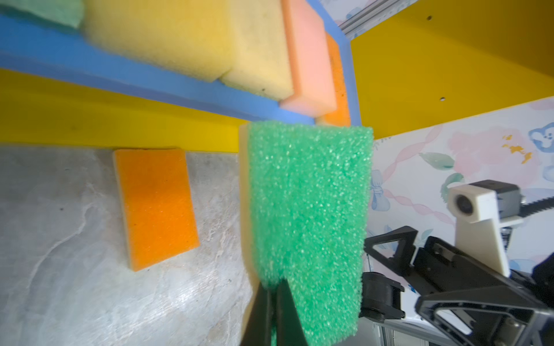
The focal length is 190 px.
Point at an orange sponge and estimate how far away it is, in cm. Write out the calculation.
Location: (156, 206)
Edge pixels: (149, 149), (165, 259)
Apparent size = √((165 − 149)² + (259 − 149)²) = 111 px
Physical size ≈ 11.5 cm
Depth = focal length × physical size ÷ apparent size = 190 × 11.5 ÷ 111 = 19.7 cm
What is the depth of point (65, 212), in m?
0.172
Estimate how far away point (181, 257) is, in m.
0.243
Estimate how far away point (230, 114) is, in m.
0.156
